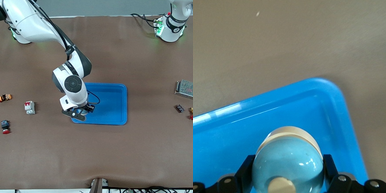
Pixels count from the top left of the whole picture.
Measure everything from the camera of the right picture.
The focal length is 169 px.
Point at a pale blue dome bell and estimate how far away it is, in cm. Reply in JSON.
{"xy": [288, 167], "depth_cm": 11.9}
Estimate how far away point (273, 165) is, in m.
0.12
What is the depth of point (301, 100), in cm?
23.1
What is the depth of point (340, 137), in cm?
21.6
